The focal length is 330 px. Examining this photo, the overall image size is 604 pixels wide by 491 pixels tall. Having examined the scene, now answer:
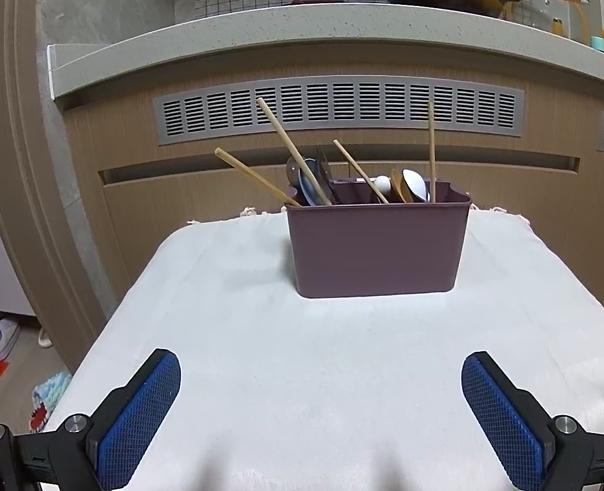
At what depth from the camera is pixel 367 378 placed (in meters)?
0.254

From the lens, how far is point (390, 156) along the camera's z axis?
49.2cm

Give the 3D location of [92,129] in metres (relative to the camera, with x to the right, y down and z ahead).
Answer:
(-0.372, -0.206, 0.481)

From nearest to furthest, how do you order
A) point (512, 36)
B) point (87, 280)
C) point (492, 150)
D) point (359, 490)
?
point (359, 490)
point (512, 36)
point (492, 150)
point (87, 280)

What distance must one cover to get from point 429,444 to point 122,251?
61.6cm

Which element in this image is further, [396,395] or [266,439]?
[396,395]

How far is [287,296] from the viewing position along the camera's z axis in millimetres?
359

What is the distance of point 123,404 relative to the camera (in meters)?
0.077

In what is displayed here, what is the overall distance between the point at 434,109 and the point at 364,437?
0.441 meters

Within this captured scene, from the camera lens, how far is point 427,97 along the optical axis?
0.433 m

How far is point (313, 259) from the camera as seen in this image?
334 millimetres

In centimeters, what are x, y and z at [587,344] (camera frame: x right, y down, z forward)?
(29.0, 10.0, 23.6)

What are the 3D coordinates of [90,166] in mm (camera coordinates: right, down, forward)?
(-392, -146, 514)

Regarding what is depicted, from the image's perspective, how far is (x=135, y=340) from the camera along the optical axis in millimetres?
307

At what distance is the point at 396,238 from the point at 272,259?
0.175 m

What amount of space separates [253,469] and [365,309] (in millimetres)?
195

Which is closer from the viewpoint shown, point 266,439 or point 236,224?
point 266,439

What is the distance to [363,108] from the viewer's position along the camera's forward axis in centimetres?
45.0

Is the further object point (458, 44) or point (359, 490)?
point (458, 44)

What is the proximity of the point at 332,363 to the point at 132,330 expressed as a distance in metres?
0.216

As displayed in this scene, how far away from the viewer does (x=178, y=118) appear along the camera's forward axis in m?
0.472

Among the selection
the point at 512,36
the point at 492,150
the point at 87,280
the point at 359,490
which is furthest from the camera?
the point at 87,280

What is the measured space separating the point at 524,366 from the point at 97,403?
0.383 meters
